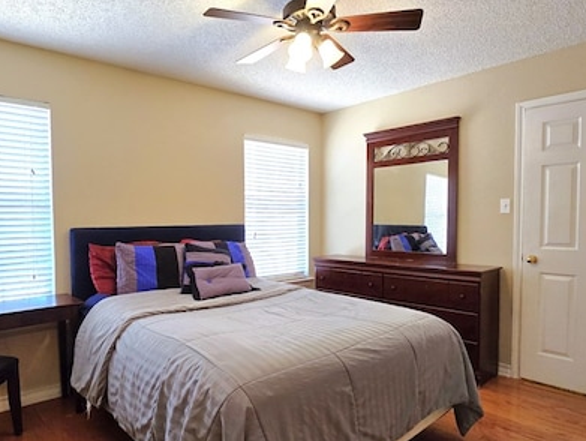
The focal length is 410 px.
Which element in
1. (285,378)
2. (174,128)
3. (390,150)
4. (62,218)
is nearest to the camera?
(285,378)

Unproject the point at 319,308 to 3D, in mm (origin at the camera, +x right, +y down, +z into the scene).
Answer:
(151, 537, 2487)

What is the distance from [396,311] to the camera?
237cm

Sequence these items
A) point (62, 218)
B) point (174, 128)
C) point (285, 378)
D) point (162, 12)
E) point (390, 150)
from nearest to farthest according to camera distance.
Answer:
point (285, 378)
point (162, 12)
point (62, 218)
point (174, 128)
point (390, 150)

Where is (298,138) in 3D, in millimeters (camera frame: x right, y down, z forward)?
(40, -897, 4640)

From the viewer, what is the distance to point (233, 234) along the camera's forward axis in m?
3.85

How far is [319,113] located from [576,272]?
115 inches

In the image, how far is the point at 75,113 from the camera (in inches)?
117

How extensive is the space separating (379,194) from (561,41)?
183cm

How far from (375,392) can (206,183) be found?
2.56 metres

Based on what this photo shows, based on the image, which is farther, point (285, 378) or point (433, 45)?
point (433, 45)

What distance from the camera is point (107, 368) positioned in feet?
6.87

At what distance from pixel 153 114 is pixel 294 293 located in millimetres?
1925

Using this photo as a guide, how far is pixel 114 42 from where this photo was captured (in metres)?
2.78

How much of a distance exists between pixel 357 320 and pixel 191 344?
2.97 ft

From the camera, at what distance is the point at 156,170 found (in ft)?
11.3

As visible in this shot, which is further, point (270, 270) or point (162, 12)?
point (270, 270)

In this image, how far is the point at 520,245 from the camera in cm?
341

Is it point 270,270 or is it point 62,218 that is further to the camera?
point 270,270

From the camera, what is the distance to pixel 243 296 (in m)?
2.71

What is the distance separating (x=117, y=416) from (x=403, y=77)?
3.35 metres

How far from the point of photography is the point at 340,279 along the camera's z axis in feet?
13.2

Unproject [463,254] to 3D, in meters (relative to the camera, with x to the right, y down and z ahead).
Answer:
(1.48, 0.31, 3.75)
